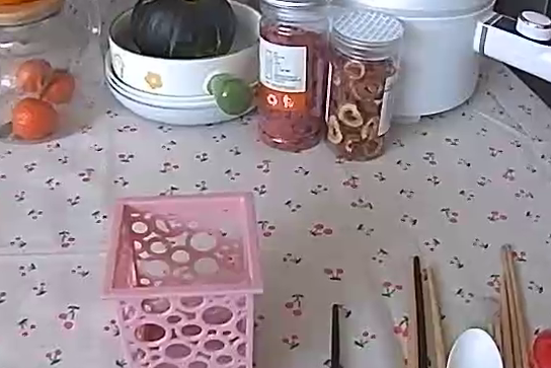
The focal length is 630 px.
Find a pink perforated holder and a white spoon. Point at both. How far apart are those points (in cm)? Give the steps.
Pink perforated holder: at (186, 258), depth ≈ 36.4 cm
White spoon: at (473, 358), depth ≈ 34.9 cm
Gap across the image ≈ 18.4 cm
Depth gap = 36.4 - 34.9 = 1.5 cm
Straight-line distance = sqrt(gap across the image^2 + depth gap^2) = sqrt(18.4^2 + 1.5^2) = 18.5 cm
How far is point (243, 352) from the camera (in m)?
0.322
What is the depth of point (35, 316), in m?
0.400
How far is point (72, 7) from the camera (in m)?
0.550
